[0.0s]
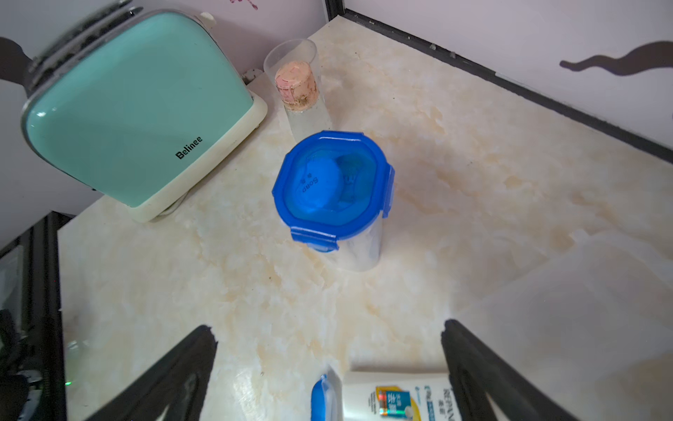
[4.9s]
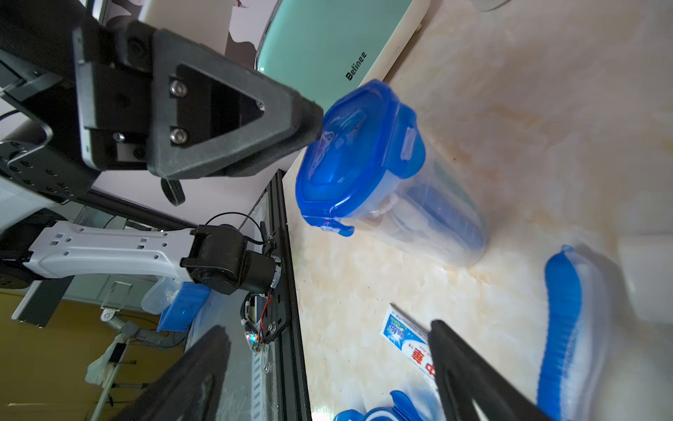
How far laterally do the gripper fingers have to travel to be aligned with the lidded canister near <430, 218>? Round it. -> right: 6 cm
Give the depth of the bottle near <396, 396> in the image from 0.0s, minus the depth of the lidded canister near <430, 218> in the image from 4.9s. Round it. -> 6 cm
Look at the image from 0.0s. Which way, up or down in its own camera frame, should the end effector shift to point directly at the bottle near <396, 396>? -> down
